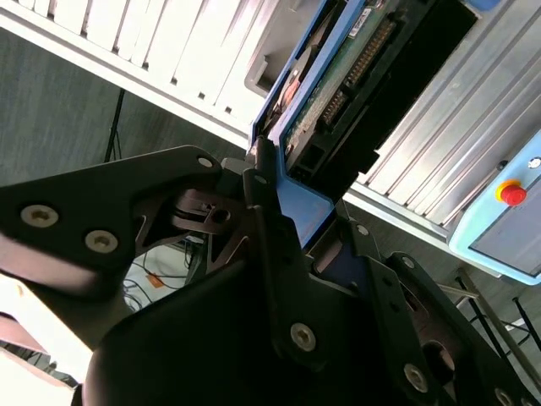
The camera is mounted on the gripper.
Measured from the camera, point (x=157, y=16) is 403 millimetres away.
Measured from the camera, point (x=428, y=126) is 472 millimetres away.
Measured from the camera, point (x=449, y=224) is 559 millimetres away.
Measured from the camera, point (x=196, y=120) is 467 millimetres away.
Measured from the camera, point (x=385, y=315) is 86 millimetres away.
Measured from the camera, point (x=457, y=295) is 1626 millimetres away.
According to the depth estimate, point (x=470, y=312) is 1697 millimetres from the camera.
